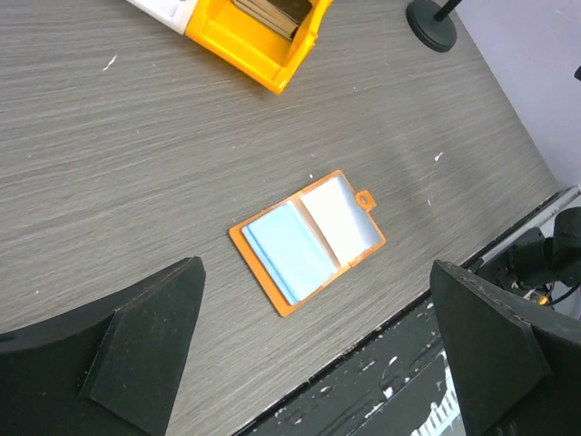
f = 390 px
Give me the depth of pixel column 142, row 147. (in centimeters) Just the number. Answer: 39.4
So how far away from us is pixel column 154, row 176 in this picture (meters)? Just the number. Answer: 0.390
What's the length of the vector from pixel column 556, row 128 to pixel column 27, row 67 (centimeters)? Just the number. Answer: 83.2
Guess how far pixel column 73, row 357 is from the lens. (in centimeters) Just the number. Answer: 7.5
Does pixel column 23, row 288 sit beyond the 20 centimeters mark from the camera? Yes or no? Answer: Yes
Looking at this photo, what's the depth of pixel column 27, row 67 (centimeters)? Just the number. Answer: 37.7
